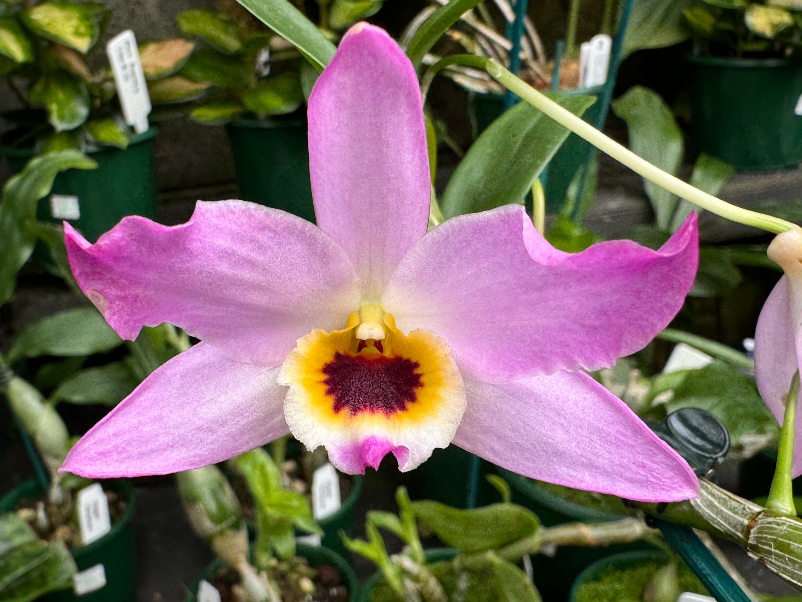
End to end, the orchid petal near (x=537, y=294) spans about five centimetres.
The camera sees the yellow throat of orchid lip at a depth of eighteen centimetres.
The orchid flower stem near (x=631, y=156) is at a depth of seventeen centimetres.
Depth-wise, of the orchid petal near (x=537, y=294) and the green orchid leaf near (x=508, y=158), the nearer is the orchid petal.
